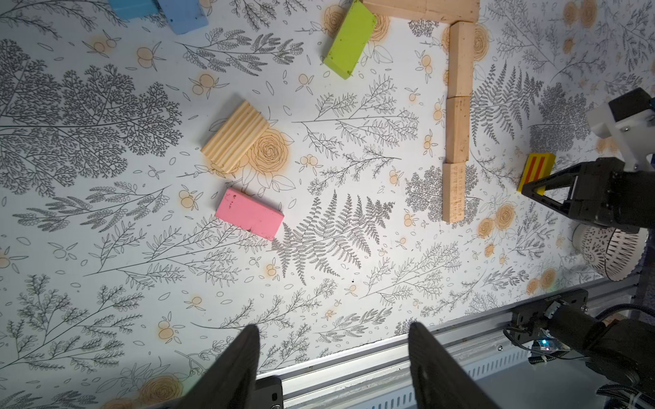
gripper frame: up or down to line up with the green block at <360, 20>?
Up
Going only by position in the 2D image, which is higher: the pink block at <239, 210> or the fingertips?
The pink block at <239, 210>
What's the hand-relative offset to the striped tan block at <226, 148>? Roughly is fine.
4 inches left, 1 inch up and 6 inches forward
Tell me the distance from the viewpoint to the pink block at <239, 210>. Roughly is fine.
Approx. 9 inches
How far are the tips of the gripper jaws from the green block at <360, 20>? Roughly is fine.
Approx. 10 inches
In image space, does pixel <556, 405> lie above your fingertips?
No
